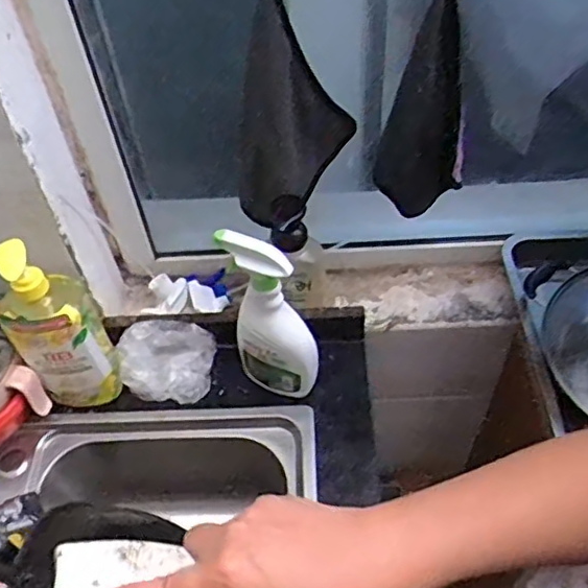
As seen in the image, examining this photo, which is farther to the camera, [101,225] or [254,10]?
[101,225]

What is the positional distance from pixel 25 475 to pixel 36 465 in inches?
0.68

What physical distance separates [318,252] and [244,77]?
24.5 centimetres

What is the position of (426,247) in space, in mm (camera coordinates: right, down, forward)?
(189, -67, 926)

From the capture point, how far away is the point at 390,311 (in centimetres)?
91.6

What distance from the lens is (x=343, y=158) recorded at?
0.953m

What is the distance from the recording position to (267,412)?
0.806 meters

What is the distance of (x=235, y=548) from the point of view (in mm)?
357

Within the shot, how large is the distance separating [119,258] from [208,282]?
0.135 meters

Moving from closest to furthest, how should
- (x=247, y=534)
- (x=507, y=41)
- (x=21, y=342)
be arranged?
(x=247, y=534) < (x=21, y=342) < (x=507, y=41)

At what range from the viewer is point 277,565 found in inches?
13.73

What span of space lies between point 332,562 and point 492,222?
760 mm

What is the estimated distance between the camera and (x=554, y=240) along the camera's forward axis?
2.945ft

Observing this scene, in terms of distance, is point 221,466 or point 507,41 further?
point 507,41

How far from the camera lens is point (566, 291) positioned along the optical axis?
32.52 inches

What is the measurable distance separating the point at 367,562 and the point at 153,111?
660 mm

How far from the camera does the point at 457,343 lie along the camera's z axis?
2.958 ft

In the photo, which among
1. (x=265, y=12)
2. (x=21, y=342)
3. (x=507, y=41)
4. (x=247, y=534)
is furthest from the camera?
(x=507, y=41)

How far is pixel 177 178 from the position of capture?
93.5cm

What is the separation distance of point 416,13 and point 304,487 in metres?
0.797

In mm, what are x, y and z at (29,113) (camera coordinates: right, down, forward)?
(-275, -188, 661)

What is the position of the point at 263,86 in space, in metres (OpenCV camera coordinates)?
(-0.035, -0.238, 0.734)

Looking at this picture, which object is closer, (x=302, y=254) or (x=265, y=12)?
(x=265, y=12)
